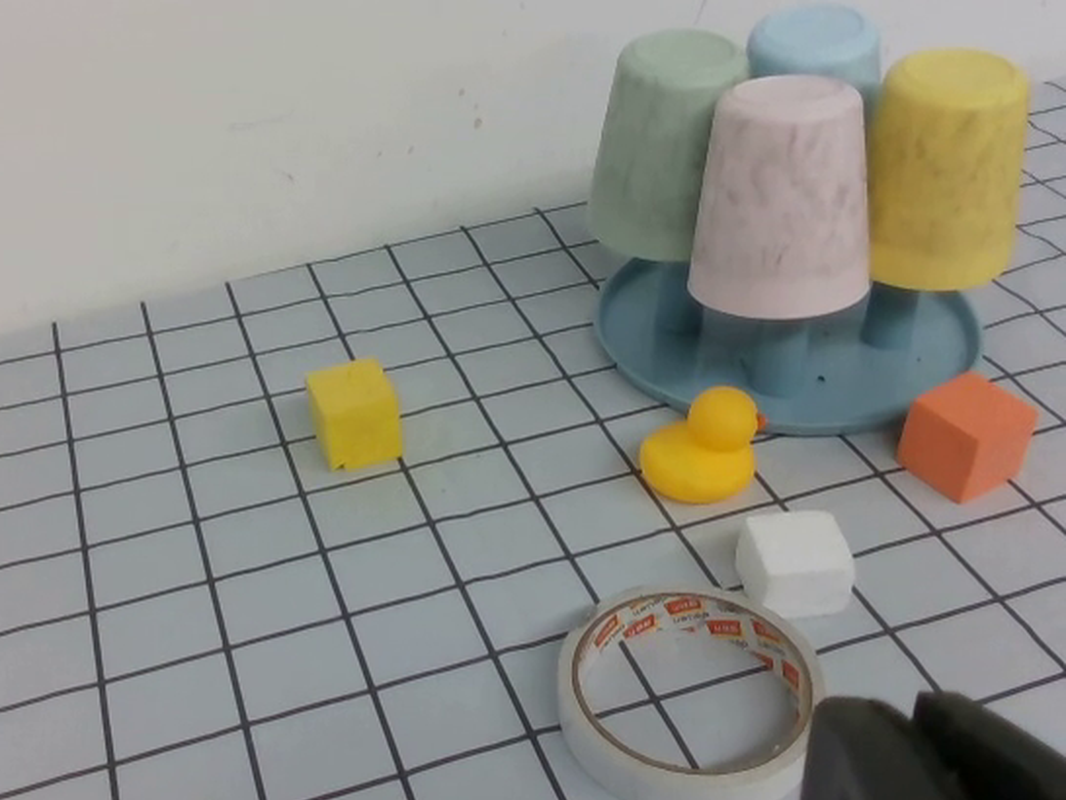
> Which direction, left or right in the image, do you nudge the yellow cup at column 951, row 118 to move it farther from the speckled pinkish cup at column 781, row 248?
Right
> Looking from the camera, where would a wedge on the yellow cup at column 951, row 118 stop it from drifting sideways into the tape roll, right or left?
Left
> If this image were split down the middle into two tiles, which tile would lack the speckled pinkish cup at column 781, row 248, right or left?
Left
